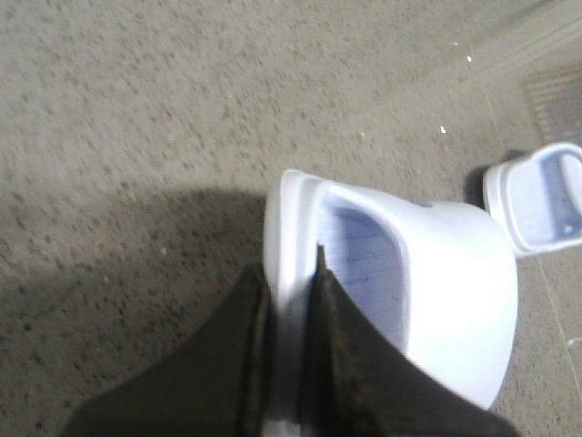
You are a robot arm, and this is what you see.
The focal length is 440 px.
Prompt: Any idea how far the spot at (x=237, y=296) is from the spot at (x=81, y=301)?
[1] 66mm
[2] 44mm
[3] 30mm
[4] 97mm
Response: 4

Prompt: Any idea how far the spot at (x=15, y=319) is from the spot at (x=205, y=193)?
[1] 196mm
[2] 45mm
[3] 94mm
Response: 3

Prompt: Any idea how far the spot at (x=9, y=236) is from the spot at (x=355, y=70)?
[1] 108mm
[2] 164mm
[3] 249mm
Response: 3

